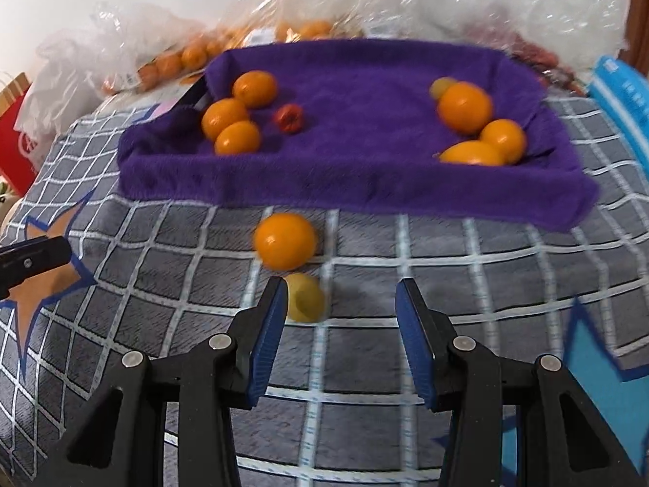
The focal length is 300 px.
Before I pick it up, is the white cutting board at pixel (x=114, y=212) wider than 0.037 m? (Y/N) I'd need a view that shows the white cutting board, and this one doesn't.
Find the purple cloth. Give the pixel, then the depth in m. (x=359, y=169), 0.166 m
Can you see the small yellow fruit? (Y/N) Y.
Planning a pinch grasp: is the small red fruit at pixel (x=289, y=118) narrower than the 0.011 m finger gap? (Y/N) N.
